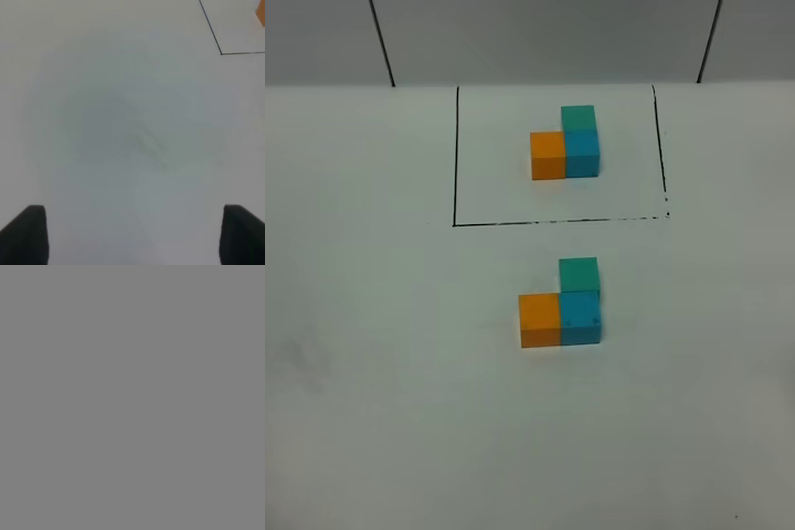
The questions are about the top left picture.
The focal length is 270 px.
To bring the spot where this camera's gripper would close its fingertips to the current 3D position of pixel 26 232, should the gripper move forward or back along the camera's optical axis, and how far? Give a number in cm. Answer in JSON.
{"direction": "back", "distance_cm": 2.2}

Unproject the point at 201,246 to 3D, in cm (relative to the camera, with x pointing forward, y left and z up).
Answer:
(32.4, -7.9, -13.1)

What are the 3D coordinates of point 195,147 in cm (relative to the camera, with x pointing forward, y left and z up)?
(39.4, -8.9, -2.1)

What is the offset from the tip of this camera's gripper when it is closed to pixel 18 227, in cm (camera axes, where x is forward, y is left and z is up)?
(-2.1, 3.7, 0.4)

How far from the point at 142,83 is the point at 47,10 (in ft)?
0.866

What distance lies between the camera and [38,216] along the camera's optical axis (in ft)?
0.299

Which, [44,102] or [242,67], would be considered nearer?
[44,102]

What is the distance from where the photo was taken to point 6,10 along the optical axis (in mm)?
532

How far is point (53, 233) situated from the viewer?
12.52 inches

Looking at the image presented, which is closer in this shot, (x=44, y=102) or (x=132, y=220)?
(x=132, y=220)

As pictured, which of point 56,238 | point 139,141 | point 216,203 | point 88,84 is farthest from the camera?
point 88,84

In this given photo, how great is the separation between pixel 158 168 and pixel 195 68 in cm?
20.9

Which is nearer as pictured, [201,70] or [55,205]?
[55,205]

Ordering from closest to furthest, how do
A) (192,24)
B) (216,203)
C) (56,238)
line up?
(56,238) < (216,203) < (192,24)

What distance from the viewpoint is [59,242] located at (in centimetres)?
31.4

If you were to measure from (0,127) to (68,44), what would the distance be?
19.9 centimetres

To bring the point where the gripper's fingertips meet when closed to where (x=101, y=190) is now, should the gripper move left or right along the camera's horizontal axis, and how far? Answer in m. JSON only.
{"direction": "left", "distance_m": 0.043}

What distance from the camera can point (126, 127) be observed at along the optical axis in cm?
40.4

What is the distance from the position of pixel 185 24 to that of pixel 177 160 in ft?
1.005

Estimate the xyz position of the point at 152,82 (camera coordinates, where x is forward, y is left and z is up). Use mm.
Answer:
(455, -34, 84)

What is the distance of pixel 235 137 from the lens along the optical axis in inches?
16.08

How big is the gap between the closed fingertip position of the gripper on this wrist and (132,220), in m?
0.241

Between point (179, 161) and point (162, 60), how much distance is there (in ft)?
0.654

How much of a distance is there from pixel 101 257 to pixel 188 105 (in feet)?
0.824

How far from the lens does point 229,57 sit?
502 mm

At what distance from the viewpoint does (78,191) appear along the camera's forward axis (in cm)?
34.6

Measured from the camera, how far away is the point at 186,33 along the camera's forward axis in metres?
0.530
